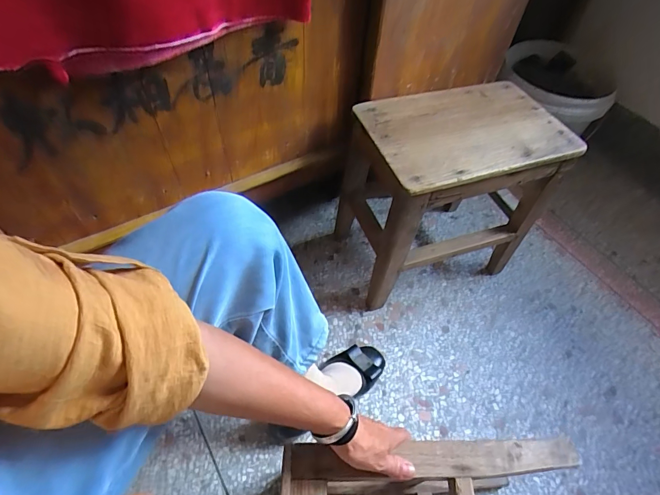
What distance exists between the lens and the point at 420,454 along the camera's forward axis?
44.6 centimetres

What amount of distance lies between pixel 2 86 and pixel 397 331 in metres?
0.683

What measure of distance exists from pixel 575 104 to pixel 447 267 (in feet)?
1.576

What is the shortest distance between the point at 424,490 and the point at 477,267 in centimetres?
48.1

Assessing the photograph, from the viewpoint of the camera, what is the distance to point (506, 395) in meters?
0.709

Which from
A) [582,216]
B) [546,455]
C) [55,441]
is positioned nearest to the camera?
[55,441]

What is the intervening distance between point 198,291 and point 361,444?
224 mm

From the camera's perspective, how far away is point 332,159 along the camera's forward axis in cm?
74.8

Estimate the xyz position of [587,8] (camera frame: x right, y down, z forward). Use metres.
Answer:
(0.663, -0.617, 0.997)

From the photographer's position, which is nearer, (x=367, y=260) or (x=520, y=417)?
(x=520, y=417)

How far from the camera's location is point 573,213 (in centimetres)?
102.3

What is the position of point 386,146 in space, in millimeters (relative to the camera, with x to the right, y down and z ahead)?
(85, -153, 582)

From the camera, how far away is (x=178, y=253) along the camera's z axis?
0.320m

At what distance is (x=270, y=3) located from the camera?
605 mm

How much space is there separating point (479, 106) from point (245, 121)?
400 mm

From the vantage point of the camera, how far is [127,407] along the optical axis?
0.260 meters

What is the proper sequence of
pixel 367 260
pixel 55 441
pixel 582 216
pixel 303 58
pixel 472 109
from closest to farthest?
pixel 55 441 → pixel 303 58 → pixel 472 109 → pixel 367 260 → pixel 582 216

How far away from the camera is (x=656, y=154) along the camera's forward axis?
41.77 inches

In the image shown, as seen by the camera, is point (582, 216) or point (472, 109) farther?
point (582, 216)

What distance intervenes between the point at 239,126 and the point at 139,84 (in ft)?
0.512

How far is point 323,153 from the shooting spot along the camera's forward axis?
0.717 metres

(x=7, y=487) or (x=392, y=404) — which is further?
(x=392, y=404)

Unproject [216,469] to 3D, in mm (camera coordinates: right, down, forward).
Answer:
(-178, 349, 607)
